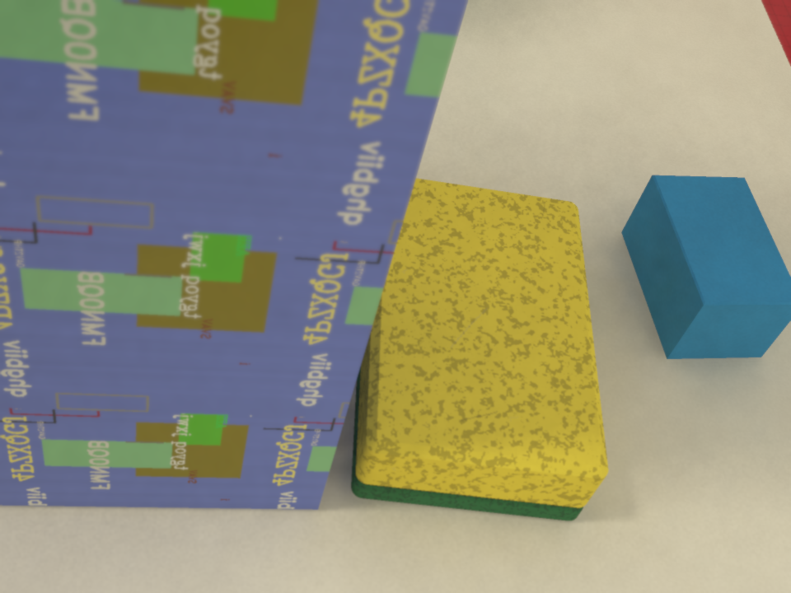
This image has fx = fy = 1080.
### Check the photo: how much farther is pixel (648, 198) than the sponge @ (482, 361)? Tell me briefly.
Approximately 53mm.

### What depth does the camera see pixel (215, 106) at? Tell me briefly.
Maybe 148mm.

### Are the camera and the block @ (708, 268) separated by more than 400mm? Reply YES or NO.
NO

